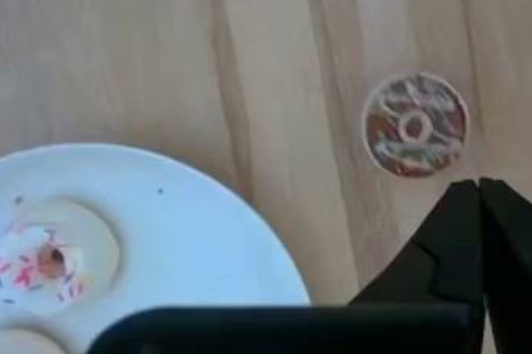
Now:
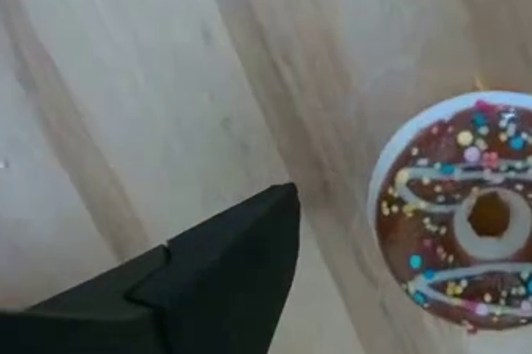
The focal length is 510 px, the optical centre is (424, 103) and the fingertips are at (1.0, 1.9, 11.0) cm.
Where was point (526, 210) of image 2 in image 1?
[429, 122]
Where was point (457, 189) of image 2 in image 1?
[403, 107]
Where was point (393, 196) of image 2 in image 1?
[376, 108]
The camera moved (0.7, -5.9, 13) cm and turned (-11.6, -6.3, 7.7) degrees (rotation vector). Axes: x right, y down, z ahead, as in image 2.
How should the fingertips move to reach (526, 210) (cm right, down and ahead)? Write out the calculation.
In image 1: (429, 122)
Lens distortion: small
With the camera's turn undone = (429, 122) rotated by (11.6, 6.3, -7.7) degrees = (481, 13)
Shift in y = 13 - 210 = -197 px
Pixels from centre = 13 - 103 = -90 px
Depth = (focal length * move down - pixels from centre * move ahead) / shift = (510 * (-5.9) - (-90) * 13) / (-197) = (-3009 - (-1170)) / (-197) = -1839 / (-197) = 9.3 cm
Right of the camera = (x - centre x) * depth / focal length = (526 - 424) * 9.3 / 510 = 1.9 cm
Down from the camera = (y - centre y) * depth / focal length = (210 - 103) * 9.3 / 510 = 2.0 cm
From the fingertips = (right, down, depth) - fingertips = (1.9, 2.0, 9.3) - (1.0, 1.9, 11.0) = (0.9, 0.1, -1.7) cm
Would the fingertips close on that exact spot? yes
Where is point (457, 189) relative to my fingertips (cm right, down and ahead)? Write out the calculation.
In image 1: (403, 107)
Lens distortion: small
With the camera's turn undone = (403, 107) rotated by (11.6, 6.3, -7.7) degrees = (453, 2)
Shift in y = 2 - 189 = -187 px
Pixels from centre = 2 - 103 = -101 px
Depth = (focal length * move down - pixels from centre * move ahead) / shift = (510 * (-5.9) - (-101) * 13) / (-187) = (-3009 - (-1313)) / (-187) = -1696 / (-187) = 9.1 cm
Right of the camera = (x - centre x) * depth / focal length = (457 - 424) * 9.1 / 510 = 0.6 cm
Down from the camera = (y - centre y) * depth / focal length = (189 - 103) * 9.1 / 510 = 1.5 cm
From the fingertips = (right, down, depth) - fingertips = (0.6, 1.5, 9.1) - (1.0, 1.9, 11.0) = (-0.4, -0.4, -1.9) cm
Would the fingertips close on that exact spot? yes
